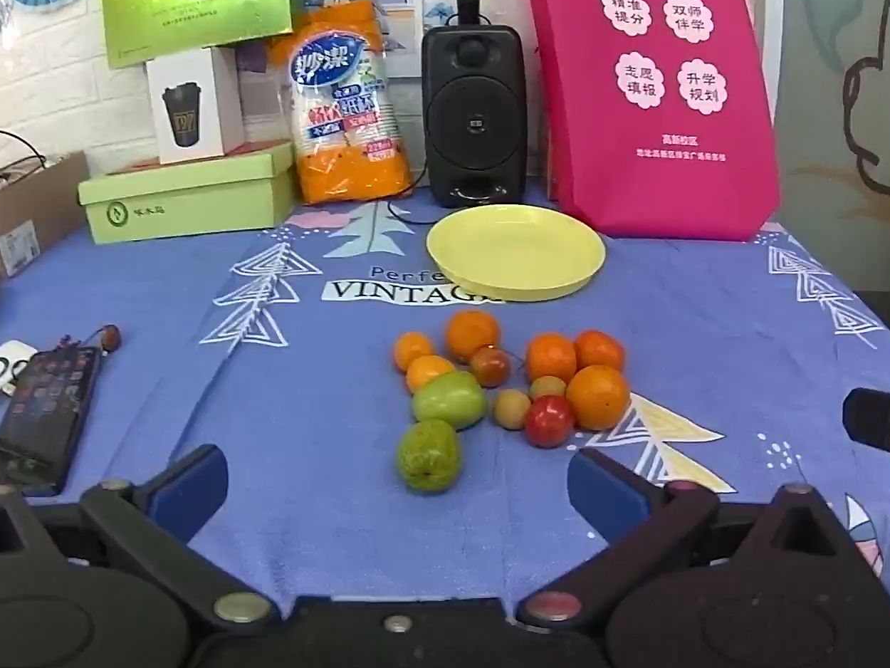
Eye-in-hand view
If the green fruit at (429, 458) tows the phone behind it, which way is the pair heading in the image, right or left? right
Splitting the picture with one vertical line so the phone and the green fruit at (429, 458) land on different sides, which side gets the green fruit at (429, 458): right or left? right
